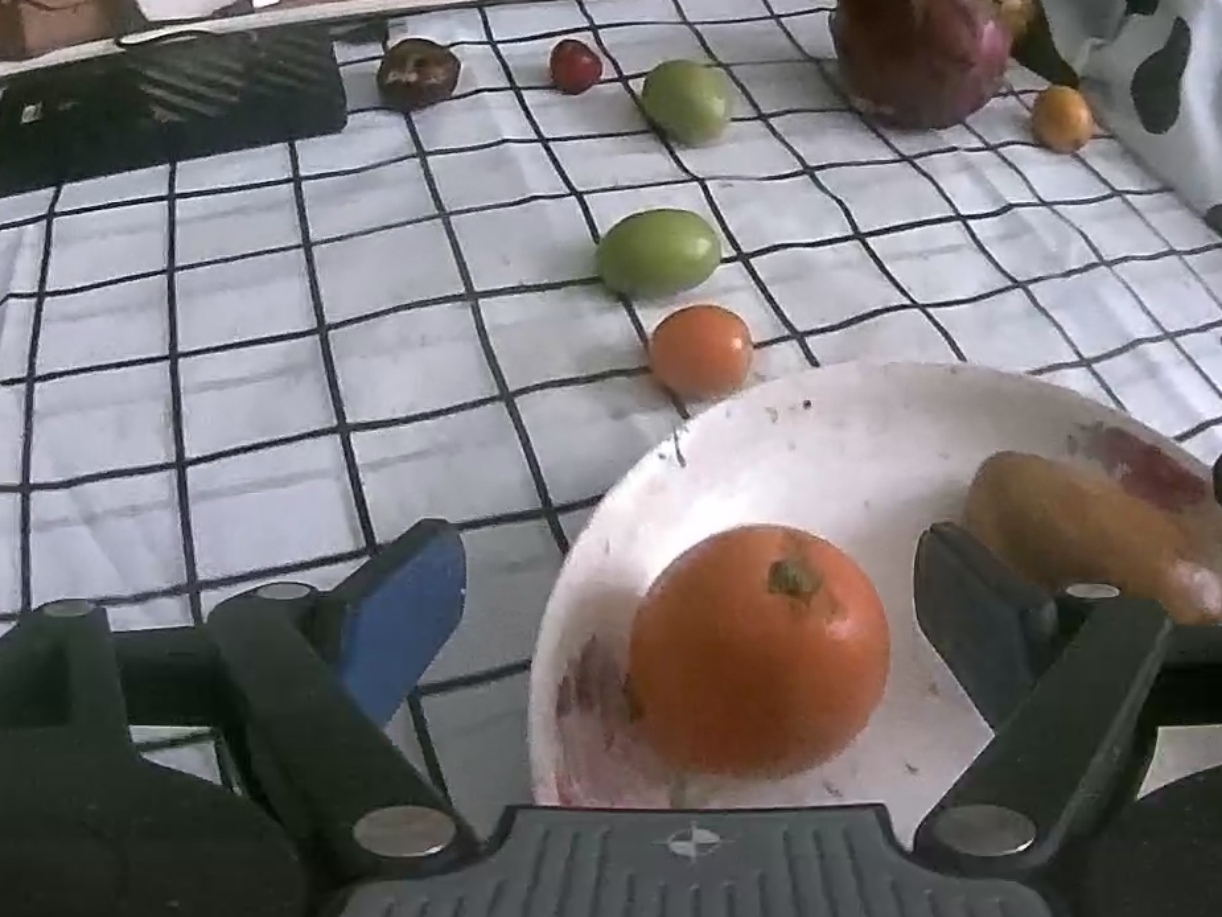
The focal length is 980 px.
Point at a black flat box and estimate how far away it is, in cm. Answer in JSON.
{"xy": [165, 109], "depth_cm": 32.8}
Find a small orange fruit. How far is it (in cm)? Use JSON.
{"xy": [699, 352], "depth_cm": 27.1}
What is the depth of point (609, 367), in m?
0.285
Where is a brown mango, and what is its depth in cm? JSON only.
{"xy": [1089, 531], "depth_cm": 21.3}
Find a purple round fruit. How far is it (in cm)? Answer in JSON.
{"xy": [920, 37], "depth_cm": 36.8}
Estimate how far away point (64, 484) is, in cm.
22.1
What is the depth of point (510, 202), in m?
0.330
